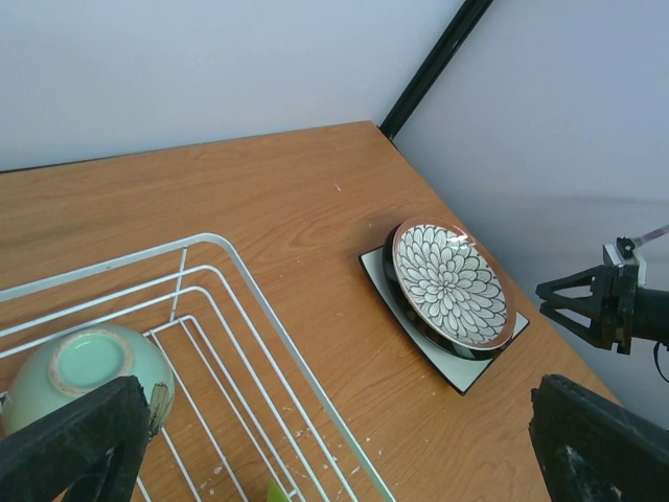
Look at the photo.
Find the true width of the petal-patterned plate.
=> about 20.4 cm
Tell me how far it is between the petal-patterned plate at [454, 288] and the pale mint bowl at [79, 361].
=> about 46.0 cm
